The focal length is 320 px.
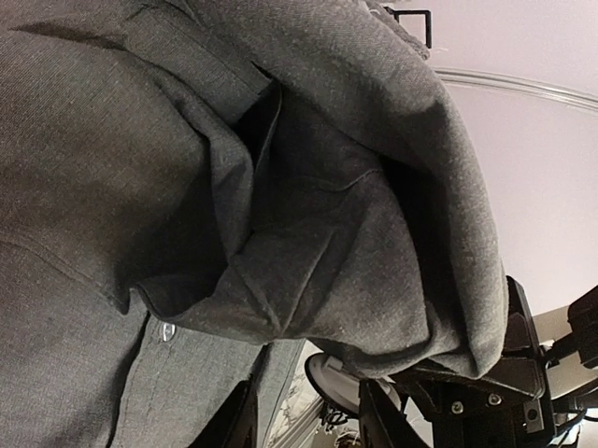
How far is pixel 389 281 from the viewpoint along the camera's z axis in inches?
3.81

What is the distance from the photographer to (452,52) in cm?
61.8

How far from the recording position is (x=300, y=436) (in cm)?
39.9

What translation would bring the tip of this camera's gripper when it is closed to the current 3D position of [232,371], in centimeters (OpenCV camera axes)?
(-5.3, 4.7, 11.2)

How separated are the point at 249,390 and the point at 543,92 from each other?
92.1cm

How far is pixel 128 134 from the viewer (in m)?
0.103

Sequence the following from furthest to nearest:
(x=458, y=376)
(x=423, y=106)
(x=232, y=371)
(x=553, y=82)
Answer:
(x=553, y=82)
(x=232, y=371)
(x=458, y=376)
(x=423, y=106)

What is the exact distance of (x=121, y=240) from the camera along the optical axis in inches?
4.33

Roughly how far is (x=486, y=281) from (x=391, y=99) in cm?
6.0

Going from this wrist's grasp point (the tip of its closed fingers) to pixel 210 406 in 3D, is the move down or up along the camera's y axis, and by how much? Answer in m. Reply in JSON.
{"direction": "down", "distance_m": 0.067}

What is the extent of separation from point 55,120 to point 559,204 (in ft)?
2.899

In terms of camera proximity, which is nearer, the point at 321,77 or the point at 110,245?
the point at 321,77

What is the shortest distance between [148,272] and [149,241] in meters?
0.014

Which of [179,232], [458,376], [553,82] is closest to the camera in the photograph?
[458,376]

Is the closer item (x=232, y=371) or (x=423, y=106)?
(x=423, y=106)

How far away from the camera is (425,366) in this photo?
0.336 feet

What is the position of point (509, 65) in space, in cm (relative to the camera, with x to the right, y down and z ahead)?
(49.7, -39.9, 58.2)

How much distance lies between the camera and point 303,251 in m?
0.105

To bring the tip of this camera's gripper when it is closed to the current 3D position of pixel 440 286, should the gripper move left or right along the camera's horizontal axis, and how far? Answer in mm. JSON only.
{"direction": "right", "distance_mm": 46}

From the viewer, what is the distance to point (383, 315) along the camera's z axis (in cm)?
9.5

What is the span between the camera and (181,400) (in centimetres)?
15.9

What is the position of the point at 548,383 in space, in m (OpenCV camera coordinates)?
(0.131, 0.082, 0.121)

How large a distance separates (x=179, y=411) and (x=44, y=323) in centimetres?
10.8

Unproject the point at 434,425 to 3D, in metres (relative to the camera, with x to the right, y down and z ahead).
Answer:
(0.072, 0.109, 0.144)

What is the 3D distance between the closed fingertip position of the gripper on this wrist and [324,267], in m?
0.042

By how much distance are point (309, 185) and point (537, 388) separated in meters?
0.142

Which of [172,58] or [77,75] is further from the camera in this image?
[172,58]
